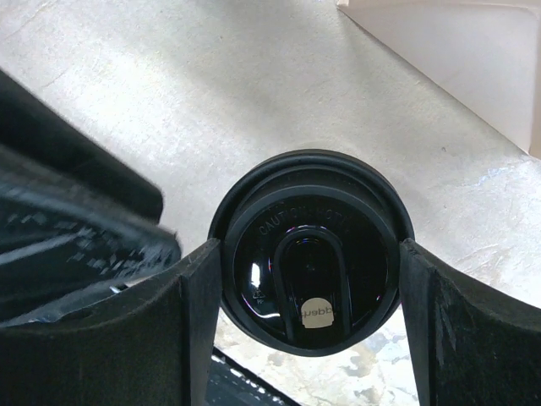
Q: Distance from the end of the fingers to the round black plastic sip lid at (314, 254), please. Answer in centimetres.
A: 0.8 cm
